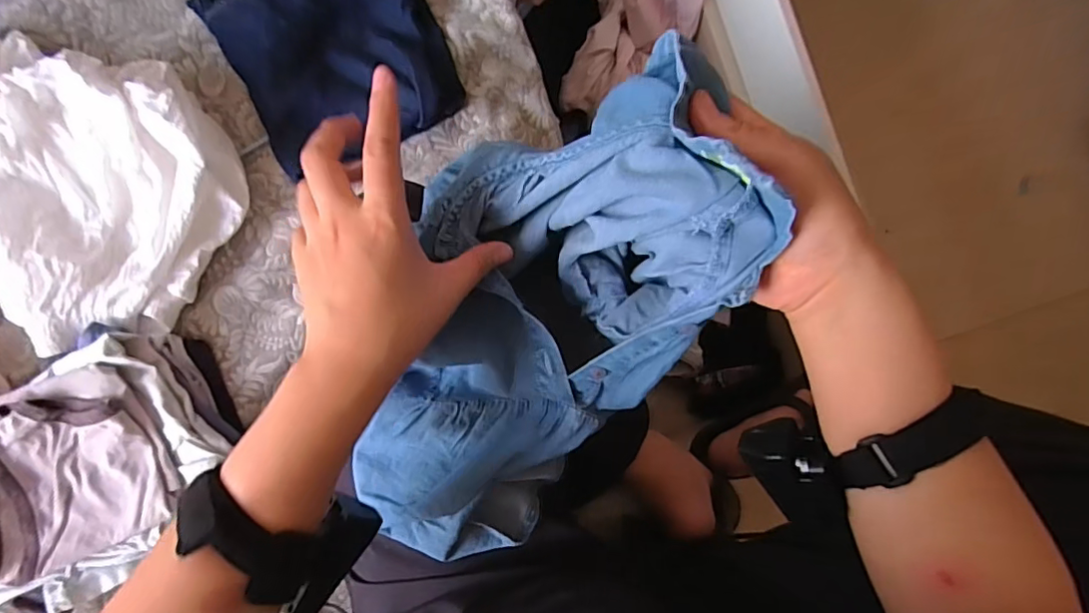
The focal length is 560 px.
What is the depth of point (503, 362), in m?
0.313
